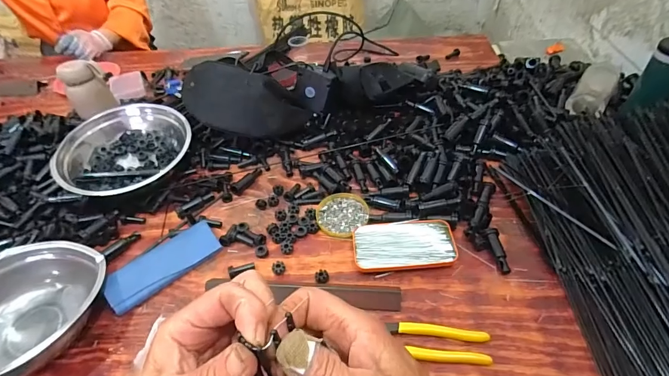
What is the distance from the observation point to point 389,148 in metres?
0.689

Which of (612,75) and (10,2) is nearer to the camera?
(612,75)

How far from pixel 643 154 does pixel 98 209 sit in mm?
853

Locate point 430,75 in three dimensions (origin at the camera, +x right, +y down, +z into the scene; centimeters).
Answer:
(19.9, -23.2, 76.7)

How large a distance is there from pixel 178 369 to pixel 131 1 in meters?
1.350

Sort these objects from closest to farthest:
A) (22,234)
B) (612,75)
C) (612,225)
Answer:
(612,225)
(22,234)
(612,75)

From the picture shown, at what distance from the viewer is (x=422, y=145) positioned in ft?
2.220

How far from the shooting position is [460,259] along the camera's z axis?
0.542m

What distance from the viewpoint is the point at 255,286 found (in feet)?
0.814

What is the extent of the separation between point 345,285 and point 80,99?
2.216 feet

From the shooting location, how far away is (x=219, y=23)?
1.836 meters

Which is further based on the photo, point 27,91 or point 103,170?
point 27,91

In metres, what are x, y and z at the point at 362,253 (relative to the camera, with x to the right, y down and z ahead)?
(0.040, 0.095, 0.540)

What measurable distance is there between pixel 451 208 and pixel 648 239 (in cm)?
24.3

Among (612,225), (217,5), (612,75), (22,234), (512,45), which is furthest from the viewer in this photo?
(217,5)

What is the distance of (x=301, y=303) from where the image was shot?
0.758ft

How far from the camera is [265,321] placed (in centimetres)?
21.7

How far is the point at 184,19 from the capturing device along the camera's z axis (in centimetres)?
186.7

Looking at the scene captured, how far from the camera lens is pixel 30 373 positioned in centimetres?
45.2

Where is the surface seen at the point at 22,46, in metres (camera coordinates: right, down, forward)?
(-1.469, -0.666, 1.754)

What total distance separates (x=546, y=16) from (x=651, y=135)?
77.1 cm

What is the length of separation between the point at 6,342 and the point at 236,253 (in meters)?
0.316
